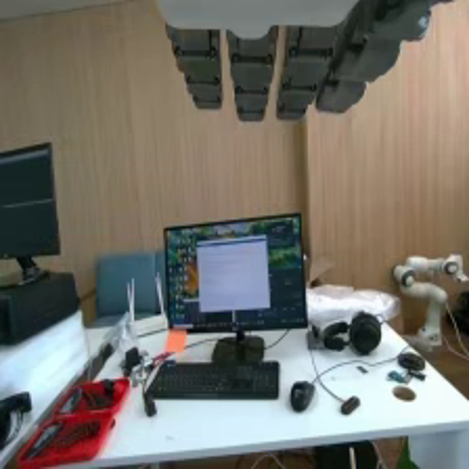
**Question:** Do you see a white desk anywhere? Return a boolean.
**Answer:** True

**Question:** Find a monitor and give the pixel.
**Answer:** (235, 275)

